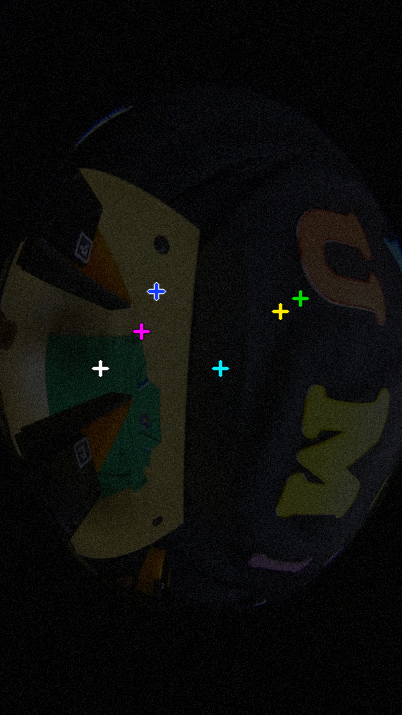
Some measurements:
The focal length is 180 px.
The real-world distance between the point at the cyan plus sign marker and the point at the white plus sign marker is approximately 30.5 cm.
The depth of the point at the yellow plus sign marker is 33.6 cm.
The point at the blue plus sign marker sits 40.1 cm from the camera.
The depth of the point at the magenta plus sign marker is 37.4 cm.
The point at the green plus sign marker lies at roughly 30.7 cm from the camera.
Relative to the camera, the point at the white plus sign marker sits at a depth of 30.4 cm.
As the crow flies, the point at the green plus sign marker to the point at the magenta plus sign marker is 40.1 cm.
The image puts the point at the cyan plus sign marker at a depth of 42.7 cm.
